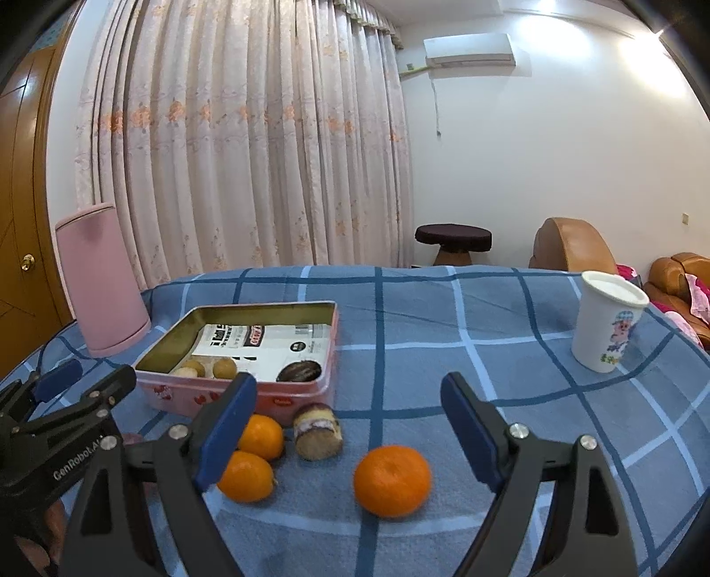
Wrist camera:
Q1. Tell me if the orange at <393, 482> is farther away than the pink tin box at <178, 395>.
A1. No.

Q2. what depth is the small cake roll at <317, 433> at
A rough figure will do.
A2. 168mm.

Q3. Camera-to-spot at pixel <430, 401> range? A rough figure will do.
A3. 222mm.

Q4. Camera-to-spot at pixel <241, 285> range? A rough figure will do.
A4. 392mm.

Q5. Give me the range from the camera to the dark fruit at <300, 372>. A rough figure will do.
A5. 230mm.

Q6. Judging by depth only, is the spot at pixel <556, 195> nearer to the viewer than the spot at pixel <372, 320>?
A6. No.

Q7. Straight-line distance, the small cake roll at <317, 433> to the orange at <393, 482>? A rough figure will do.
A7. 64mm.

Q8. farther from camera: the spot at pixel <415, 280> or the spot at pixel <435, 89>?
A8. The spot at pixel <435, 89>.

